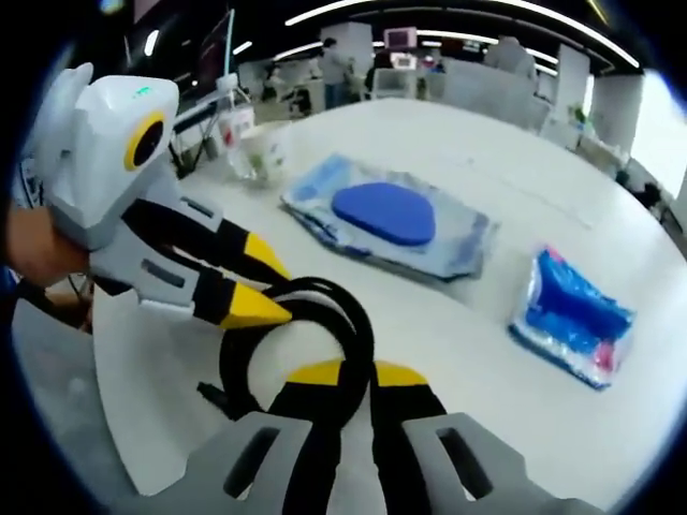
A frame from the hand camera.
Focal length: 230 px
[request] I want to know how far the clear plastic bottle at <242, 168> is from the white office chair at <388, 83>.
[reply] 100.2 in.
